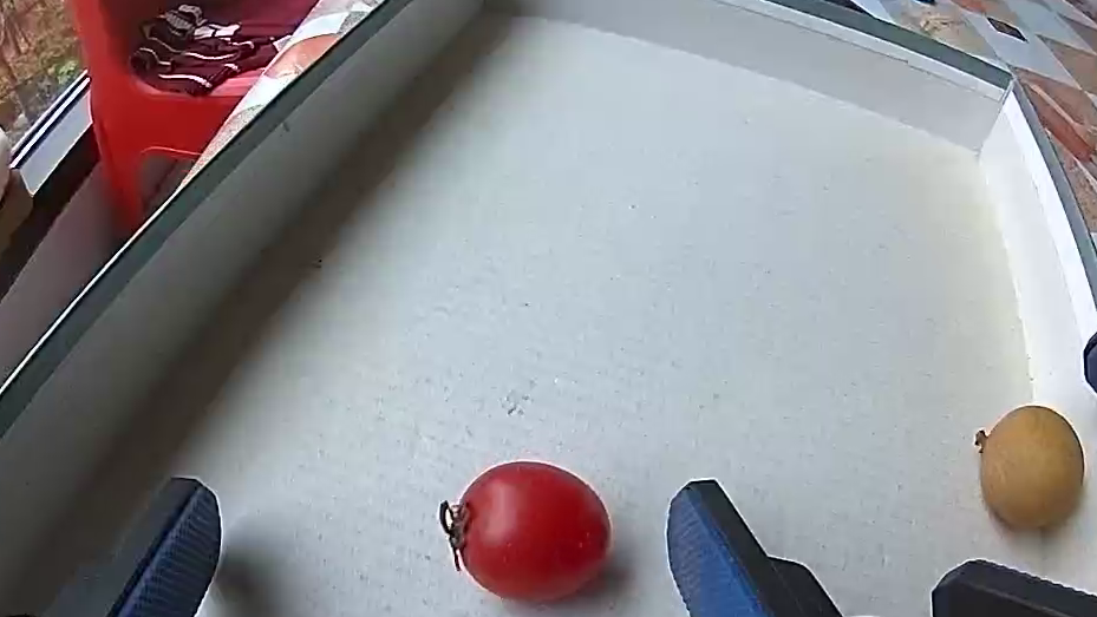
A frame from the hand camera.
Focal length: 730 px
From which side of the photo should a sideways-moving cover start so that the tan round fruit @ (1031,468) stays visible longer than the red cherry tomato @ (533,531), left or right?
left

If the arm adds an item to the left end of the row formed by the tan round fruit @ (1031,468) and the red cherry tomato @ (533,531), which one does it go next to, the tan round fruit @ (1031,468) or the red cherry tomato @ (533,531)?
the red cherry tomato

